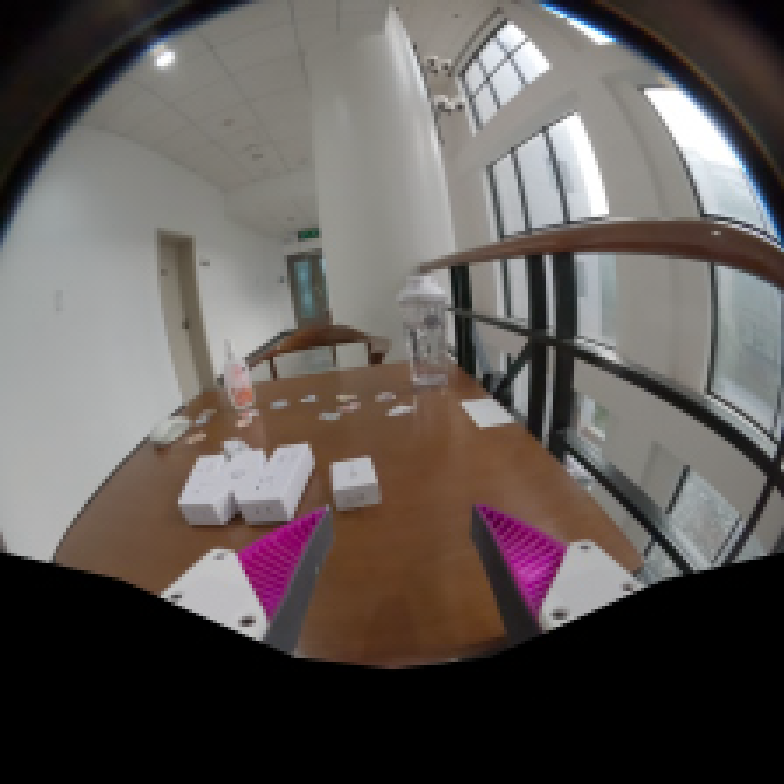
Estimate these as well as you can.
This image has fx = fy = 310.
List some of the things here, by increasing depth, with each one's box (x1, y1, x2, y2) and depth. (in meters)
white box: [178, 455, 238, 525]; 0.262 m
white box: [234, 444, 315, 525]; 0.263 m
white box: [329, 458, 382, 511]; 0.284 m
white box: [228, 448, 266, 486]; 0.320 m
small paper piece: [462, 399, 514, 427]; 0.471 m
white computer mouse: [150, 416, 192, 448]; 0.478 m
clear plastic bottle: [396, 276, 448, 385]; 0.514 m
white glue bottle: [224, 340, 256, 410]; 0.569 m
brown wooden chair: [248, 326, 392, 378]; 1.279 m

